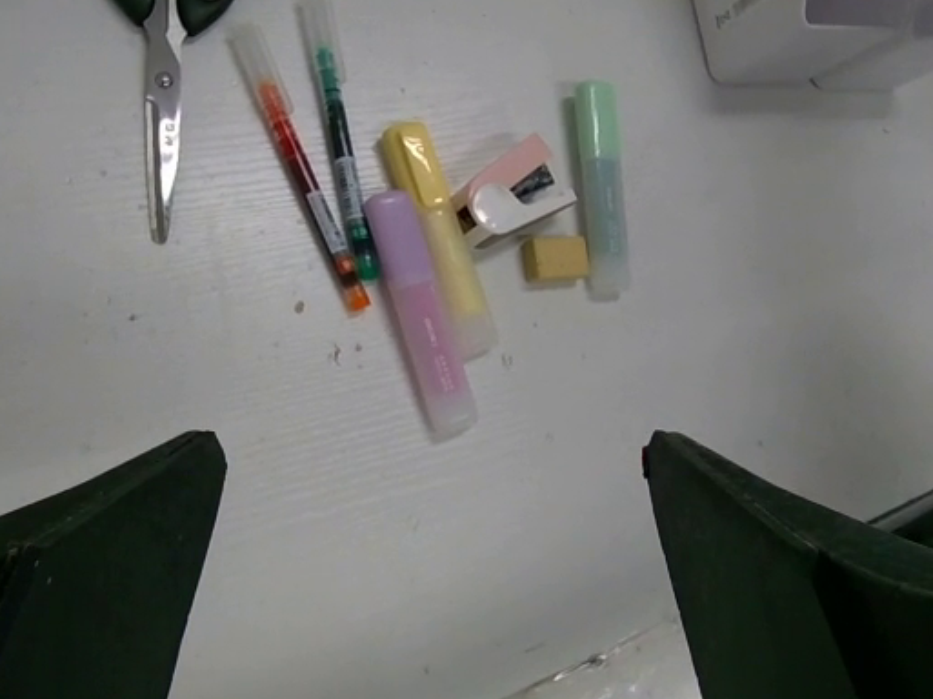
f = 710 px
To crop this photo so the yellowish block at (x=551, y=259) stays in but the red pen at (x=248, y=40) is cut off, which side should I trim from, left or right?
left
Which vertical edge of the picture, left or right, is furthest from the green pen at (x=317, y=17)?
right
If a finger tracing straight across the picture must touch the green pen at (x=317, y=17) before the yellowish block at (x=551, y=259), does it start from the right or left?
left
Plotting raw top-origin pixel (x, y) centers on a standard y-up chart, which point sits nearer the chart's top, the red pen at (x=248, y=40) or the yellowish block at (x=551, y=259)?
the yellowish block
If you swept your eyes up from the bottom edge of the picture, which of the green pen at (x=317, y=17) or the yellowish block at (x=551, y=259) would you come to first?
the yellowish block
